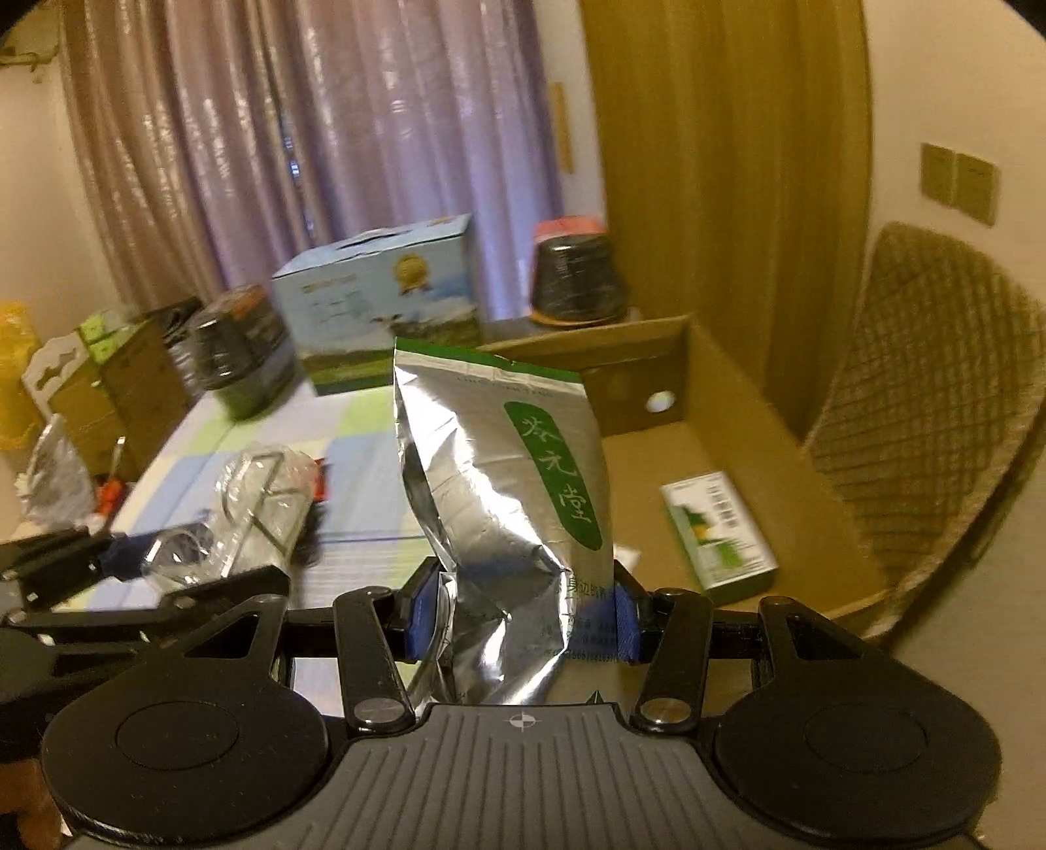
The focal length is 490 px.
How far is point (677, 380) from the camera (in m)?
0.49
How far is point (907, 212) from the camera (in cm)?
53.6
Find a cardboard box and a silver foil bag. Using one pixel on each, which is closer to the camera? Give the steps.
Cardboard box: at (357, 293), depth ≈ 59.2 cm
Silver foil bag: at (503, 461), depth ≈ 12.6 cm
Comparison: 12.6 < 59.2
Closer to the camera: silver foil bag
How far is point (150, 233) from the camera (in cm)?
134.4
